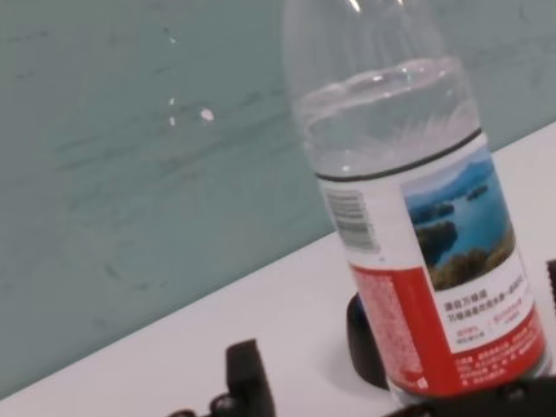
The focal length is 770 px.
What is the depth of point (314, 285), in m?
0.525
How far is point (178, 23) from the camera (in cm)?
54.6
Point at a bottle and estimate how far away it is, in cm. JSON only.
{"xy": [386, 116], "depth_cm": 26.2}
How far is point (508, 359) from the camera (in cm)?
27.8
